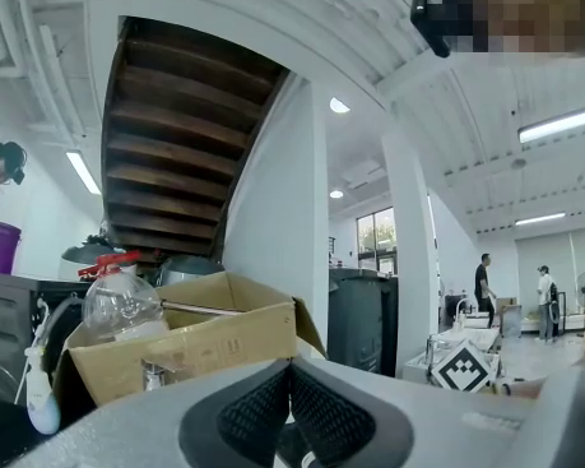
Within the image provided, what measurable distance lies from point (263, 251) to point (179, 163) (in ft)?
3.848

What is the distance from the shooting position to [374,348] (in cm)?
105.0

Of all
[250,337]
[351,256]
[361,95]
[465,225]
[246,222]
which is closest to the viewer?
[250,337]

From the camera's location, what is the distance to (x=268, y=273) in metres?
1.263

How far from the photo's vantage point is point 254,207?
5.703 ft

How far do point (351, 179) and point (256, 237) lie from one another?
15.953 ft

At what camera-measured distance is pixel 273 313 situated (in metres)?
0.438

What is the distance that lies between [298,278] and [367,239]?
5.661 m

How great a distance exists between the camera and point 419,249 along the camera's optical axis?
1.250m

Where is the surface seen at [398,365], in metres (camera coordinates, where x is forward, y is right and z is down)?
(1.123, 0.803, 0.959)

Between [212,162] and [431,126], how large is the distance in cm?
233.0

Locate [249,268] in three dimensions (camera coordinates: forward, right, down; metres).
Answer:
(1.583, -0.368, 0.287)

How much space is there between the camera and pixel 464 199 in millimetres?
2898

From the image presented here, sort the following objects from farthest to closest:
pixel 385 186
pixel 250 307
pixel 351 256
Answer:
pixel 351 256
pixel 385 186
pixel 250 307

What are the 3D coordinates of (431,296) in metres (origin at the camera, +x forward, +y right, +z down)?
(1.116, 0.970, 0.407)

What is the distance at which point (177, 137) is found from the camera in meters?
1.484

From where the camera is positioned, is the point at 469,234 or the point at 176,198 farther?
the point at 469,234

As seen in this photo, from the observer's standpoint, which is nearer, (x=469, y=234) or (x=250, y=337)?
(x=250, y=337)

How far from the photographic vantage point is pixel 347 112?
3.480m

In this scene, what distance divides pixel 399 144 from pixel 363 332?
1.592 m

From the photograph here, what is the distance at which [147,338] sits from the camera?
0.309 meters

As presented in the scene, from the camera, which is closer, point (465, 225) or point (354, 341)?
point (354, 341)

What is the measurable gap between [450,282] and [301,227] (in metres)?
5.979
